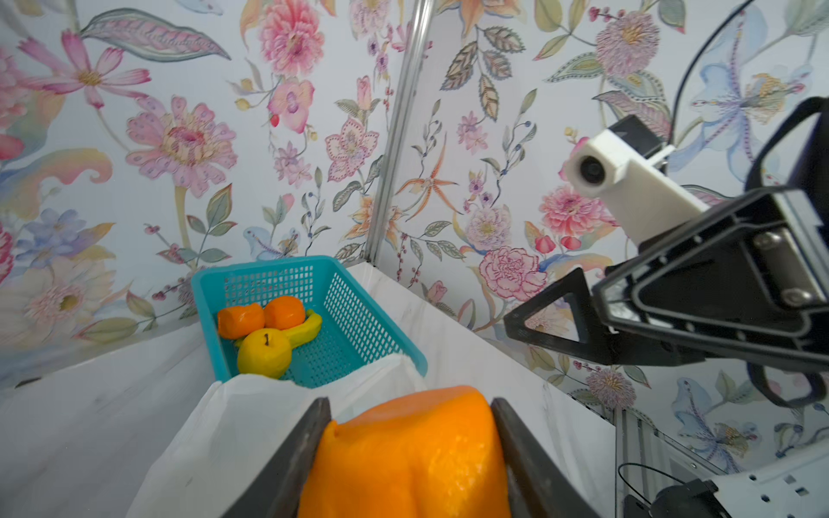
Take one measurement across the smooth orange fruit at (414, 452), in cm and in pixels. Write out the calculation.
Physical span ~ 5.0 cm
Edges: (316, 452), (501, 452)
Span in the image = 501 - 316 = 185 px
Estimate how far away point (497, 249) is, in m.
0.732
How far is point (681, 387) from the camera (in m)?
0.571
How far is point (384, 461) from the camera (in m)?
0.069
